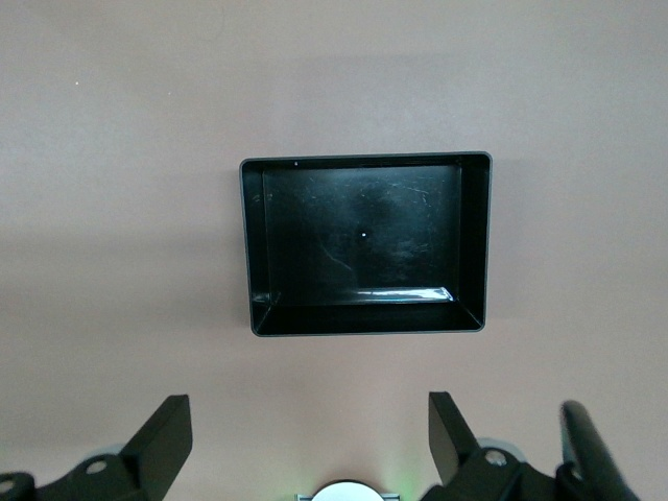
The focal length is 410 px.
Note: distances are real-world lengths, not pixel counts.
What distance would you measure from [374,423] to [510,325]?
285 millimetres

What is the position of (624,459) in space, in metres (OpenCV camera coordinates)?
(0.502, 0.362, 0.697)

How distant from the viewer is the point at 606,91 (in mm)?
577

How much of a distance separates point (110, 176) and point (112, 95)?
0.121m

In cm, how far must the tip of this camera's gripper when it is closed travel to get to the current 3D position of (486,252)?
43.4

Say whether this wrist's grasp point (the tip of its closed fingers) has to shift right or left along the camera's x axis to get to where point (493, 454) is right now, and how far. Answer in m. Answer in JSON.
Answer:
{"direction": "right", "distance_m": 0.051}

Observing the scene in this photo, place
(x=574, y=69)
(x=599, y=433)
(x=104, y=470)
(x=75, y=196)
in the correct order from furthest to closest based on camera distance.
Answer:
(x=599, y=433) → (x=75, y=196) → (x=574, y=69) → (x=104, y=470)

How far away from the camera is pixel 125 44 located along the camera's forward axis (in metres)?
0.583

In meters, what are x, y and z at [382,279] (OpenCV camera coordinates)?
(0.073, 0.043, 0.646)

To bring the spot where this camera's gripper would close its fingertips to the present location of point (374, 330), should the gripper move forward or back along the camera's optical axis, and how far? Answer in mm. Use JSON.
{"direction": "forward", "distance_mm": 392}

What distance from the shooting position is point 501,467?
3.92 inches

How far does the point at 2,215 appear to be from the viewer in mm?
638

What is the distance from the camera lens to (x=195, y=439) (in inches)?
28.07

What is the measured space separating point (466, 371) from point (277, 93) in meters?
0.535

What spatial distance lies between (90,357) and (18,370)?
133mm

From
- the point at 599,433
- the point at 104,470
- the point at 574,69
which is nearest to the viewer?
the point at 104,470

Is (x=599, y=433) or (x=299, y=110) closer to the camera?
(x=299, y=110)

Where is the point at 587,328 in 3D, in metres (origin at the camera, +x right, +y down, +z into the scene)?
(0.407, 0.124, 0.651)

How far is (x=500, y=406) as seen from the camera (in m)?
0.684

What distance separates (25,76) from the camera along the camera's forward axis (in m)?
0.596

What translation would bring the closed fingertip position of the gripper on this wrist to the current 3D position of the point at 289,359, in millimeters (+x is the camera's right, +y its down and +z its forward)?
(-68, 121, 515)

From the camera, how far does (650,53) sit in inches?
22.27

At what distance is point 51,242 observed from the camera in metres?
0.646

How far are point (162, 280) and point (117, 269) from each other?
0.245 ft

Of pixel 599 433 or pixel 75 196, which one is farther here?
pixel 599 433

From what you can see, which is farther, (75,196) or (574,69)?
(75,196)

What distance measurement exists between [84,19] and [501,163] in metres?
0.646
